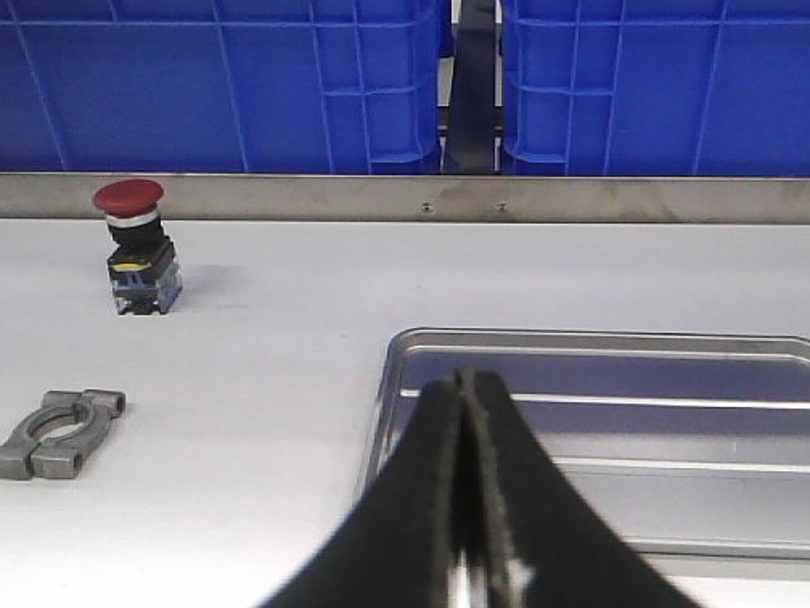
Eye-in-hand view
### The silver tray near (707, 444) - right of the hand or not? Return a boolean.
true

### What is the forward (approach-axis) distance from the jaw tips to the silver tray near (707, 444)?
21.6 centimetres or so.

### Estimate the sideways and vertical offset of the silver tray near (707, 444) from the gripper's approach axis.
It's 11.7 centimetres right and 15.8 centimetres down.

